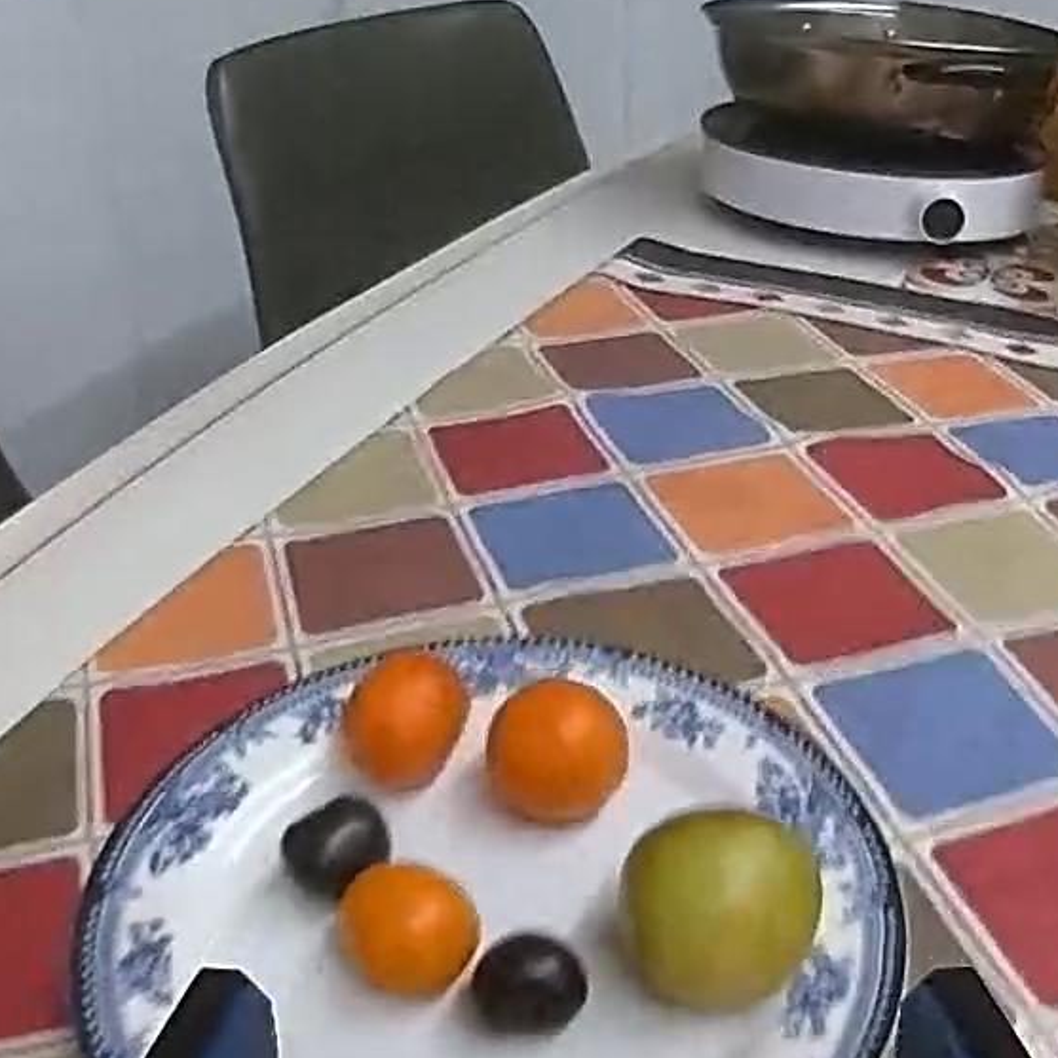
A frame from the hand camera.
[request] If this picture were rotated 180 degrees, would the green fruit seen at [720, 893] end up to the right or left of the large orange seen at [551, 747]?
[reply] left
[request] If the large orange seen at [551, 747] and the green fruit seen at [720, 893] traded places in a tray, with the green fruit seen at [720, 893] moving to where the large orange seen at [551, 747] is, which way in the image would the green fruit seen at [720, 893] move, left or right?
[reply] left
